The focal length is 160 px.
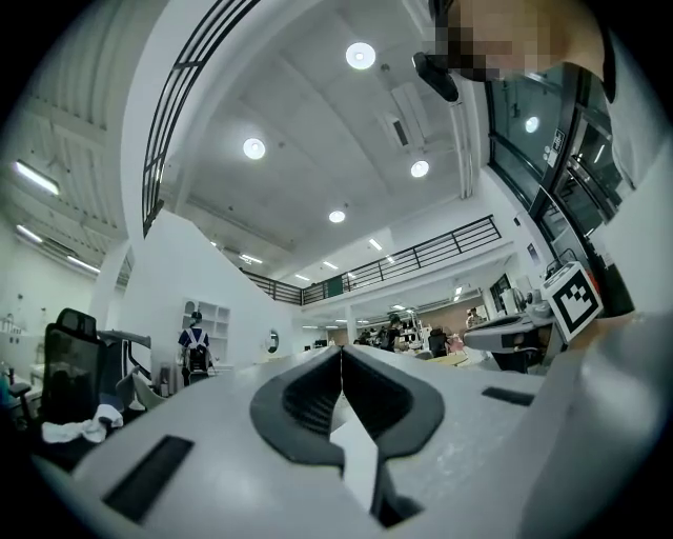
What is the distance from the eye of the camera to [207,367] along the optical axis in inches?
75.13

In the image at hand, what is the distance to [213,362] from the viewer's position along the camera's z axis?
8.691 ft
